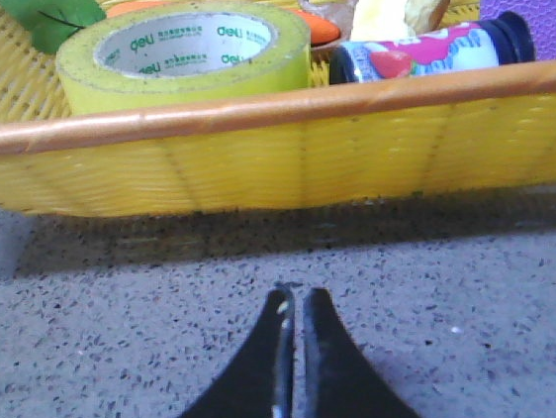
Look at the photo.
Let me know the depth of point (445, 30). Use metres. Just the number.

0.206

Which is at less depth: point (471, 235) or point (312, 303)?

point (312, 303)

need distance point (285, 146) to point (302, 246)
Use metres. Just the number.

0.063

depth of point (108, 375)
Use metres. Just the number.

0.170

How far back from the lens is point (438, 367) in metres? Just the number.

0.160

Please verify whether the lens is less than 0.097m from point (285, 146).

no

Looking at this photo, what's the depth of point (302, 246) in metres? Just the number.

0.207

